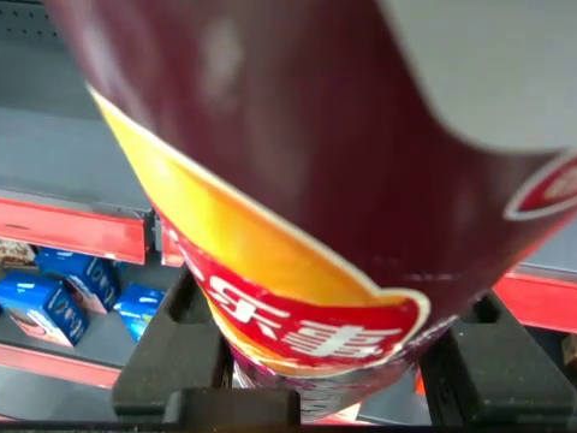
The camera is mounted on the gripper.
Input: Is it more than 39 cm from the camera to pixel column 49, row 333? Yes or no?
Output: Yes
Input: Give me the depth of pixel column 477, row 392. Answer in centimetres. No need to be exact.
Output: ~7 cm
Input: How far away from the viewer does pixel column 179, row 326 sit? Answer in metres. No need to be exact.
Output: ~0.09 m
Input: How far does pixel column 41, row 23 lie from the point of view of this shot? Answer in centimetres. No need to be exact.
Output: ~55 cm
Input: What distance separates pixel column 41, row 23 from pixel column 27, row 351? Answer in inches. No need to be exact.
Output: ~21 in
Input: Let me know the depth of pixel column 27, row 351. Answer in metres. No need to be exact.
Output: ~0.69 m
